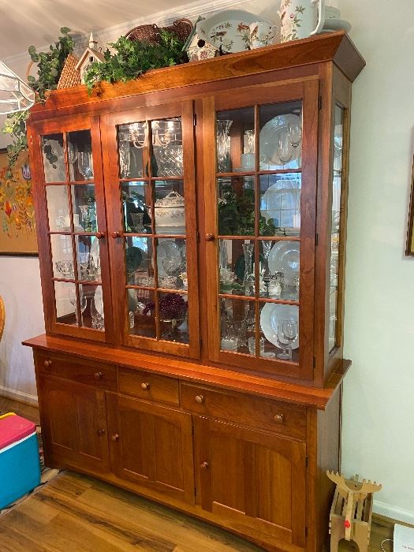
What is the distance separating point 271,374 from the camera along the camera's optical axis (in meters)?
1.80

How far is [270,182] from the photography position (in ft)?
5.57

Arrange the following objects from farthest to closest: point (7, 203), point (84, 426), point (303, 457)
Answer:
point (7, 203), point (84, 426), point (303, 457)

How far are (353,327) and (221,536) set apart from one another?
117 cm

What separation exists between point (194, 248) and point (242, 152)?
0.45 m

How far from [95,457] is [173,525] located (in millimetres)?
554

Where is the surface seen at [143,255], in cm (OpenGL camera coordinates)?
(-31, 10, -207)

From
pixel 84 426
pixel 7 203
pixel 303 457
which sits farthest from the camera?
pixel 7 203

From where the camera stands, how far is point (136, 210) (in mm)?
2057

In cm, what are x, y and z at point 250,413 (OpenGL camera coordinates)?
(18, -58, -180)

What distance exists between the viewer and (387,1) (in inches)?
67.6

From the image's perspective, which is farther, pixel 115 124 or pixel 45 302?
pixel 45 302

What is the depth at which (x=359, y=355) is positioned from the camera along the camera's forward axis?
202 centimetres

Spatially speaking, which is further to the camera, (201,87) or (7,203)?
(7,203)

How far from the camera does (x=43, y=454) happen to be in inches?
100

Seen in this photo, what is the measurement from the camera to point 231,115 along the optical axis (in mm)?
1736

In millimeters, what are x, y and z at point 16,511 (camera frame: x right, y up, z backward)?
(-995, -1227, -2221)

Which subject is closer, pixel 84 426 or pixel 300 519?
pixel 300 519

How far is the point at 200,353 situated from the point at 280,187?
818 mm

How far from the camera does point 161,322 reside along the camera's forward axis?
2.06m

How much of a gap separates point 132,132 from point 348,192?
1022mm

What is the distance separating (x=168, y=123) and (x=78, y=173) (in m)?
0.58

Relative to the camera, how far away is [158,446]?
82.1 inches
